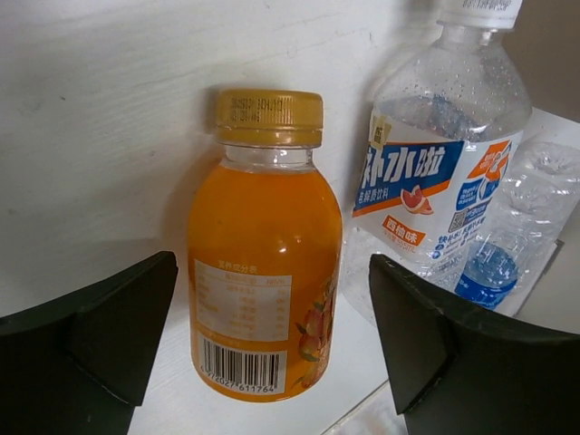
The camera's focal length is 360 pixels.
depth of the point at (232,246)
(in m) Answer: The camera is 0.120 m from the point at (232,246).
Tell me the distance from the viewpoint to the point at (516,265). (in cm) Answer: Maybe 33.0 cm.
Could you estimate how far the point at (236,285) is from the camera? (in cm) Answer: It's about 12.3 cm away.
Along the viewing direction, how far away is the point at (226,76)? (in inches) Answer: About 5.4 in.
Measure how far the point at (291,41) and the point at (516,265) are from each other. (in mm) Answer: Looks like 306 mm.
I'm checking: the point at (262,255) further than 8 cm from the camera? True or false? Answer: True.
